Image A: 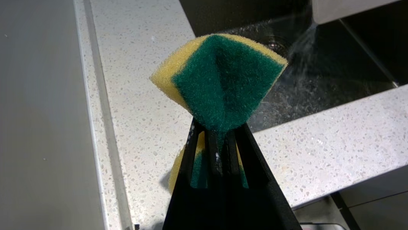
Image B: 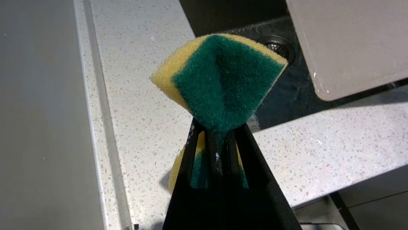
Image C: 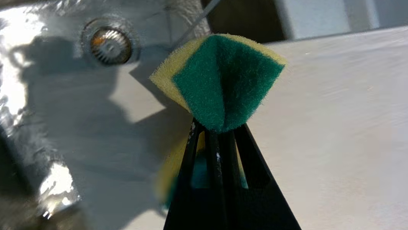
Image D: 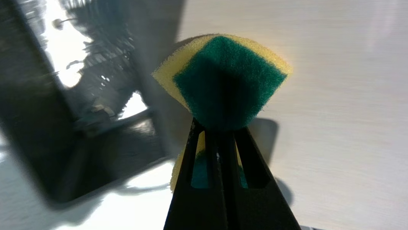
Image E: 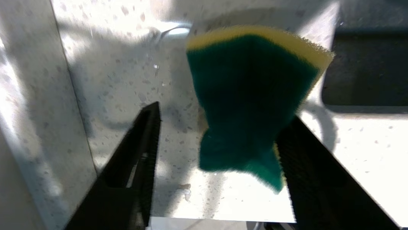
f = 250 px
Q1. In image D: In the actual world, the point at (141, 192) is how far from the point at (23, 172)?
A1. 0.115 m

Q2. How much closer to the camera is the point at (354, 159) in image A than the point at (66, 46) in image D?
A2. 0.084 m

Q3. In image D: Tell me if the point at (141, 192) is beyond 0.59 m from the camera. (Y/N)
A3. N

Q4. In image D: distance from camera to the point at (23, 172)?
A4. 0.231 m

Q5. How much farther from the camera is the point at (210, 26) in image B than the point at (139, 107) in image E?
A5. 0.518 m

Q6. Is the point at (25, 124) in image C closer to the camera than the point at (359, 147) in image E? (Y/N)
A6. N

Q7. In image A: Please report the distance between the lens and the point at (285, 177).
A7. 0.305 m

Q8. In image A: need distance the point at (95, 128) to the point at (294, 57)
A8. 0.555 m

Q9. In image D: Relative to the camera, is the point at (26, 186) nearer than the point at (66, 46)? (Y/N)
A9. Y

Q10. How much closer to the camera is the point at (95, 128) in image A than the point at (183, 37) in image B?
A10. 0.135 m

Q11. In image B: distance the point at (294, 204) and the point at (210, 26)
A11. 0.535 m

